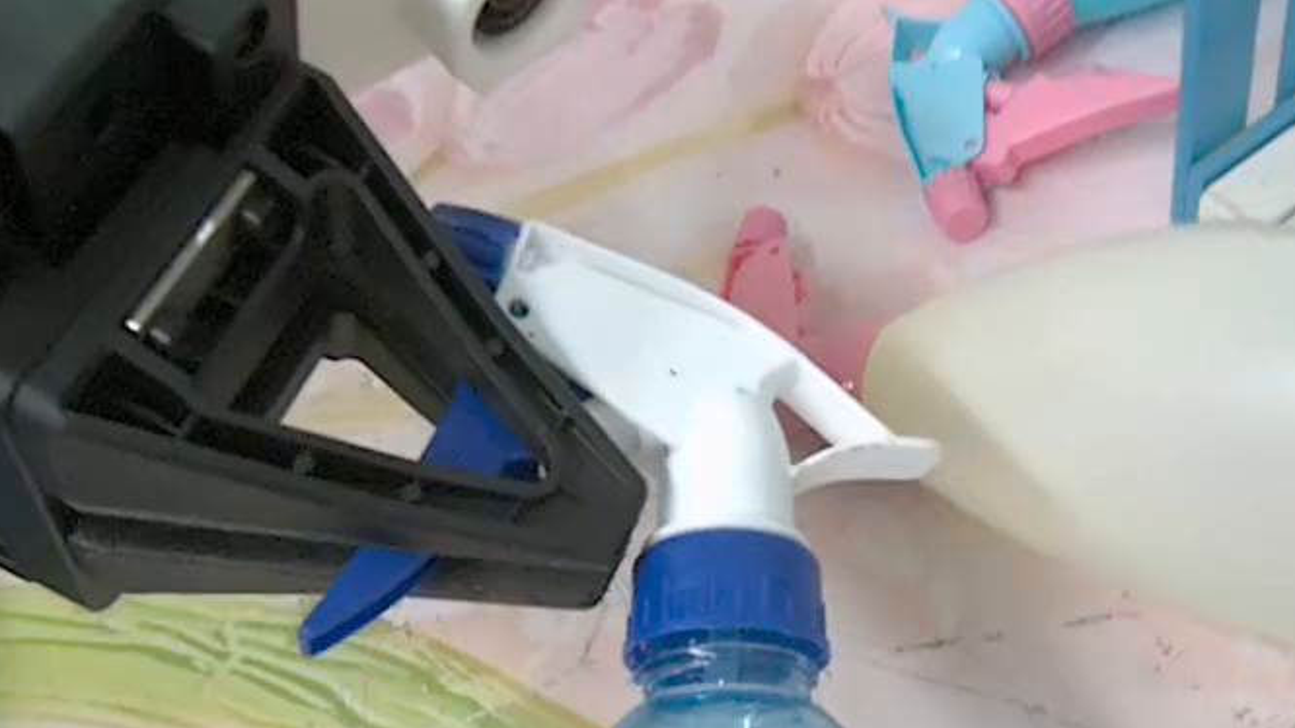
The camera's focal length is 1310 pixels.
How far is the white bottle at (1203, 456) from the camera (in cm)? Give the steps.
Actual size ≈ 7.1 cm
Edge pixels: (1203, 226), (1203, 614)
Apparent size = 614 - 226 = 388 px
Distance from the camera = focal length * actual size / apparent size = 1310 * 7.1 / 388 = 24.0 cm
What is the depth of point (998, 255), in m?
0.366
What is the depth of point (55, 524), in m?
0.180
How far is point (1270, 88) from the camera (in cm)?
36.7
